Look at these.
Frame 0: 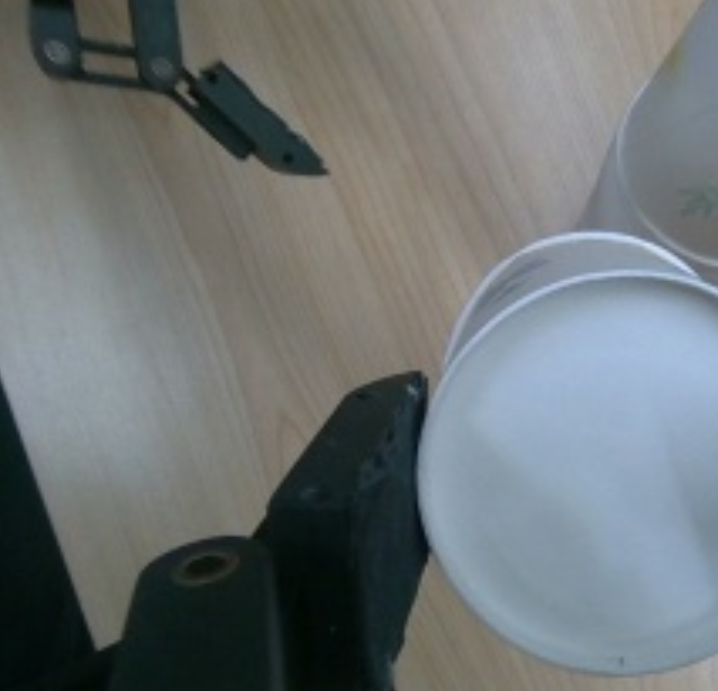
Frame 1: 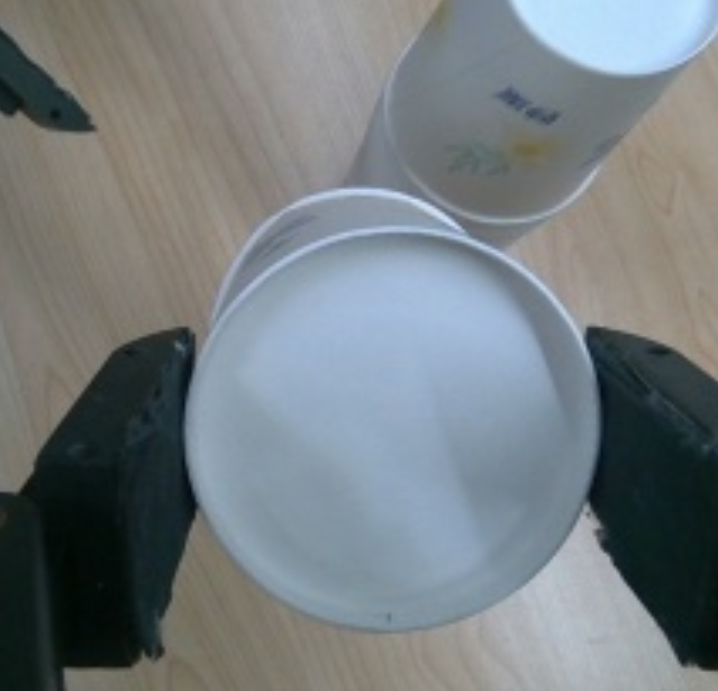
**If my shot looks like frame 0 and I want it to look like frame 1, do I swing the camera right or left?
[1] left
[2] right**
2

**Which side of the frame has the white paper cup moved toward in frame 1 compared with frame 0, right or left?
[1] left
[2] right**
1

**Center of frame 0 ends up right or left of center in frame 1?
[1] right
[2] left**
2

